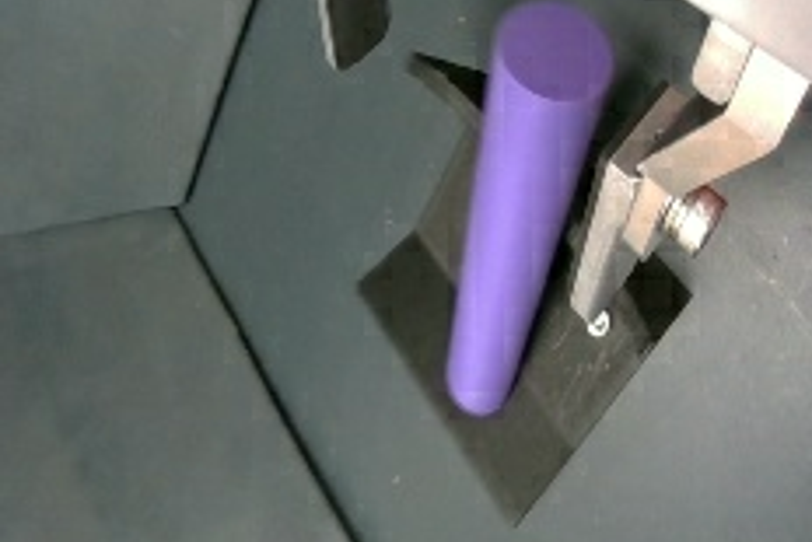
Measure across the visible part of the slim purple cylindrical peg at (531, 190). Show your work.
True size ≈ 14.7 cm
Opposite edges: (499, 407), (560, 6)
Size in the image = √((560 − 499)² + (407 − 6)²) = 406 px
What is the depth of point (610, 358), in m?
0.248
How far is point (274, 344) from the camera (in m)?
0.384
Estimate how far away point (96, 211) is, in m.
0.421
